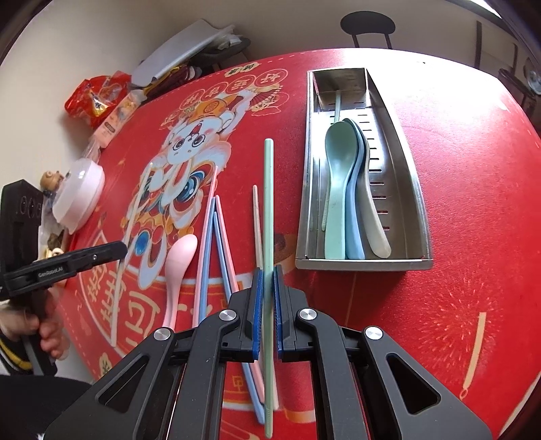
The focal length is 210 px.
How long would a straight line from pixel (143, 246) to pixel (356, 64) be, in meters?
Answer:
~0.487 meters.
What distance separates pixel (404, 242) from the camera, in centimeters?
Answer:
~15.0 centimeters.
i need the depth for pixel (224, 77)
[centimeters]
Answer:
~43.1 centimeters.
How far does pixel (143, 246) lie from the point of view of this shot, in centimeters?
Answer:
~26.5 centimeters.
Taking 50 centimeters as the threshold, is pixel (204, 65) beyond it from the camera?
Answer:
Yes.
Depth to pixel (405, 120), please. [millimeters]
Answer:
~198 millimeters.
